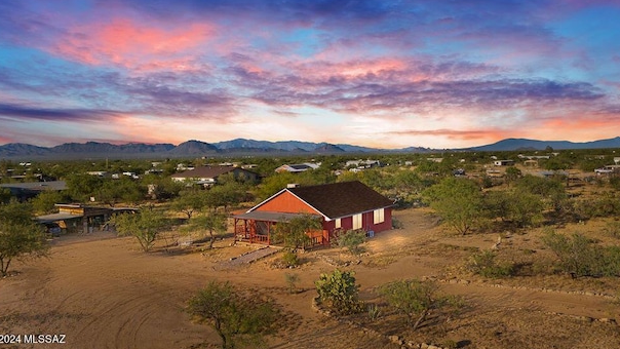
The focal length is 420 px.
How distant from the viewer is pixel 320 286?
1953cm

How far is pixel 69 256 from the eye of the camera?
102ft

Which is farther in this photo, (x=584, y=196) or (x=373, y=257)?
(x=584, y=196)

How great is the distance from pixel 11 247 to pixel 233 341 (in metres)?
19.8

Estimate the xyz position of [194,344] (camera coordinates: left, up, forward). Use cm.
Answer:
(434, -639, 1597)

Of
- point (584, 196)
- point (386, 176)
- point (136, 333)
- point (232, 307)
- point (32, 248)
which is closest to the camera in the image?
point (232, 307)

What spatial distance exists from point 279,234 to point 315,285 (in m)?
8.91

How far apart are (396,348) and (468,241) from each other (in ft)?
64.4

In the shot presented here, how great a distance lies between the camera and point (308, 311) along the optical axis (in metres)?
18.9

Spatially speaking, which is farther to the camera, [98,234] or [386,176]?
[386,176]

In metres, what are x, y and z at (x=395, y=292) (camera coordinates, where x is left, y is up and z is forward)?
(-3.36, -4.61, 16.52)

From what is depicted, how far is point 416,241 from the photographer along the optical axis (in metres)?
32.8

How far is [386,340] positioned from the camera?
15.6 m

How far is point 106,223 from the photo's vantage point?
1711 inches

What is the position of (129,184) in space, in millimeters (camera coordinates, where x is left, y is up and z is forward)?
(26660, -1456, 62844)

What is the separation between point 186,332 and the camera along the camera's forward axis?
680 inches

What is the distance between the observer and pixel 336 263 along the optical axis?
87.3 feet

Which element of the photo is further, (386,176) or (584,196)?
(386,176)

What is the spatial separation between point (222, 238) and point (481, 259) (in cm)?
2152

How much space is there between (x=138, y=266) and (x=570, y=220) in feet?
122

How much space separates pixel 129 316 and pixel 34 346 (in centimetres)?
364

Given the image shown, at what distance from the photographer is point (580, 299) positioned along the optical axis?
19250 mm

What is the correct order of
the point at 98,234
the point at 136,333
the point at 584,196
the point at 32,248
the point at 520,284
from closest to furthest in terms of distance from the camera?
the point at 136,333 < the point at 520,284 < the point at 32,248 < the point at 98,234 < the point at 584,196
